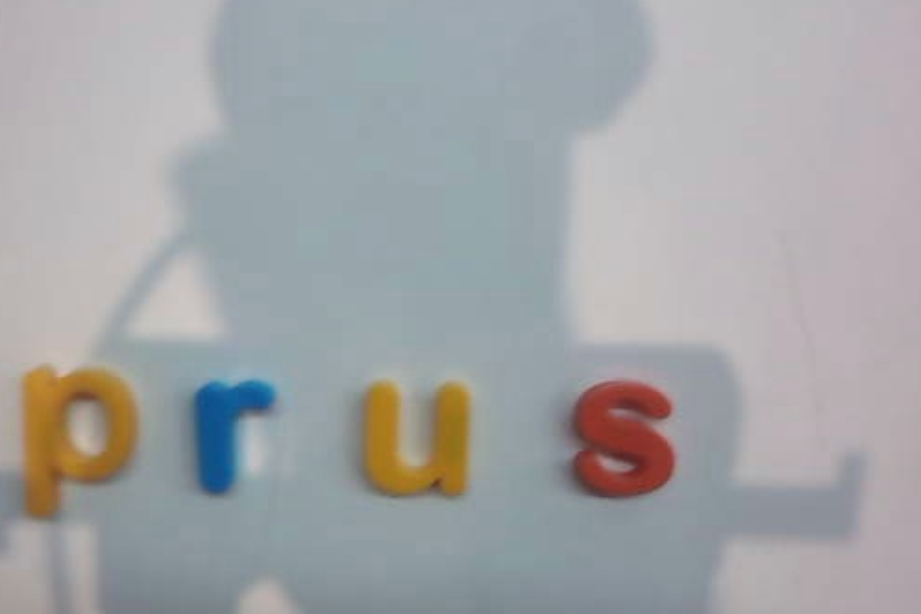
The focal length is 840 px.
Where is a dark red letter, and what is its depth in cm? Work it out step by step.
Pixel: (618, 437)
Opposite edges: (624, 381), (624, 494)
Apparent span = 494 − 381 = 113 px
Actual span ≈ 2.4 cm
Depth = focal length × actual span / apparent span = 840 × 2.4 / 113 = 17.8 cm
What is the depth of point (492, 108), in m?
0.168
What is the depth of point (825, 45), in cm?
16.4
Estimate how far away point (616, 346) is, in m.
0.175
